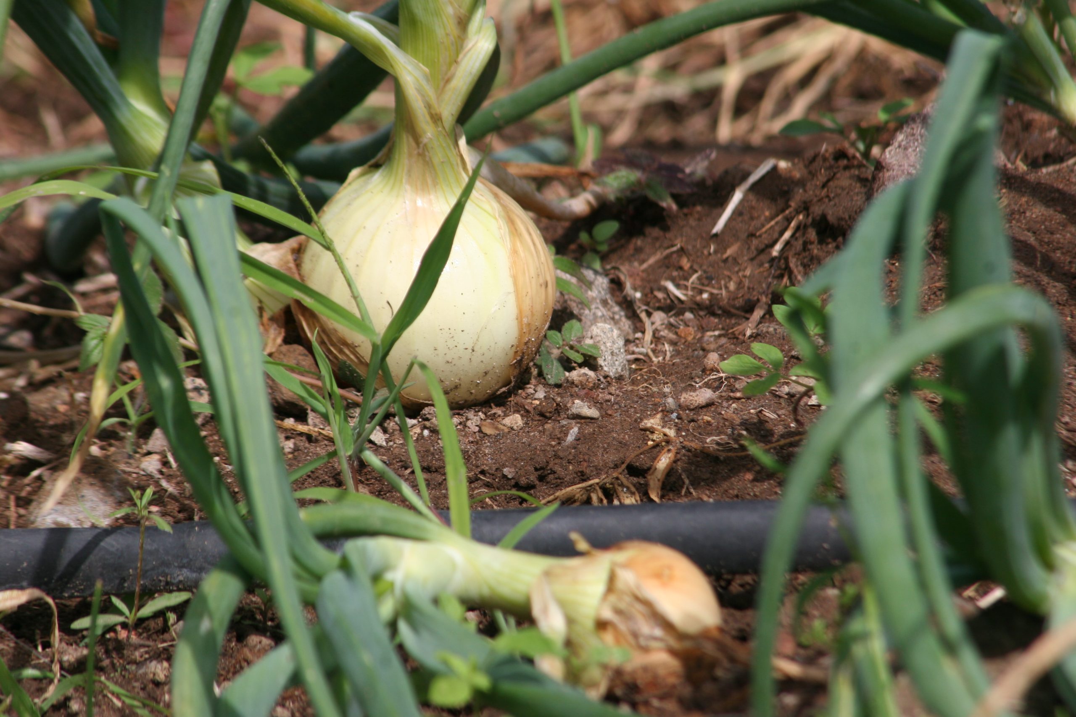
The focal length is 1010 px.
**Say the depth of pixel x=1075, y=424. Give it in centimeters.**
34.9 centimeters

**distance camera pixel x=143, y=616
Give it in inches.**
13.1 inches

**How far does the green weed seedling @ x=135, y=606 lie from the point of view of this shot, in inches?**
12.5 inches

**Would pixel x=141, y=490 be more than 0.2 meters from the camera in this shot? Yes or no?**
yes

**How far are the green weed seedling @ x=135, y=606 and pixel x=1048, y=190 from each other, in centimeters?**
39.3 centimeters

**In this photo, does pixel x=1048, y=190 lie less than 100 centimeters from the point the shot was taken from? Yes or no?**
yes

